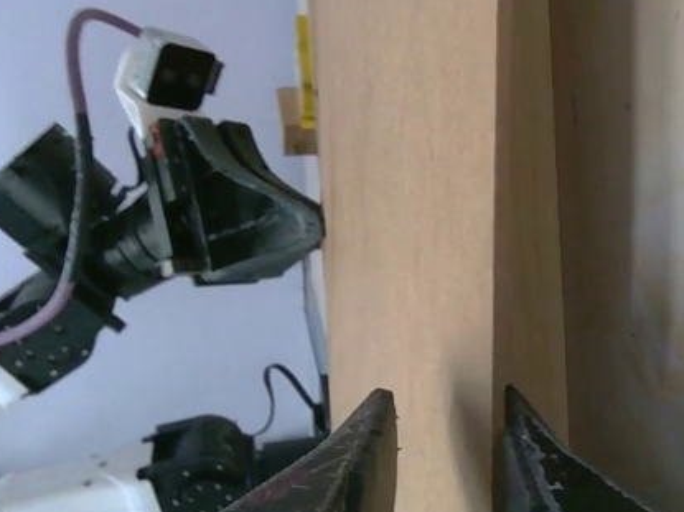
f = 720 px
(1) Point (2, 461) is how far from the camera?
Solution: 938 mm
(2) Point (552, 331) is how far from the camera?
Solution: 135 mm
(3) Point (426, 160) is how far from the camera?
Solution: 179 mm
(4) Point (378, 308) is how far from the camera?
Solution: 257 mm
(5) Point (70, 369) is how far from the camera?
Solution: 516 mm
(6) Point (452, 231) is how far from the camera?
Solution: 157 mm
